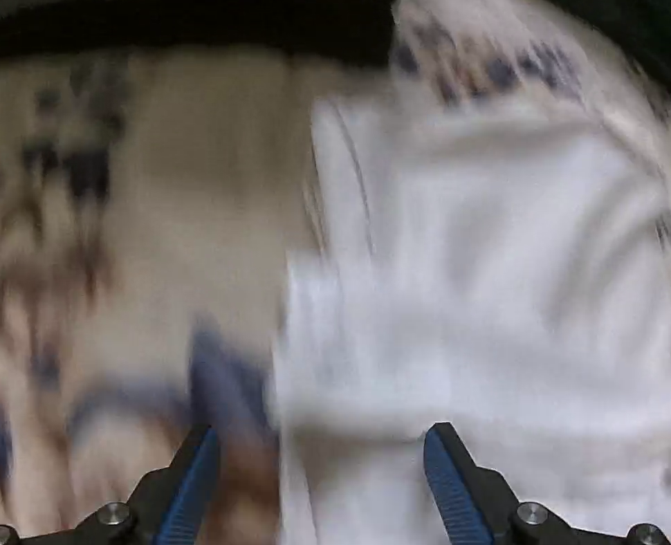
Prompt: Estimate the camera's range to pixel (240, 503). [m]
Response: 0.136 meters

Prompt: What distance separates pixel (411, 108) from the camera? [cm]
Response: 22.2 centimeters

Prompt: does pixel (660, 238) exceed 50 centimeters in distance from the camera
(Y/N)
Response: N

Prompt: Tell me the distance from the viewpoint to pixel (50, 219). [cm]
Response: 15.1 centimeters

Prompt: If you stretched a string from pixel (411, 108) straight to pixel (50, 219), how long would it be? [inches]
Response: 7.5 inches

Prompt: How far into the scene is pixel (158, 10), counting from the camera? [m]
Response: 0.179 meters

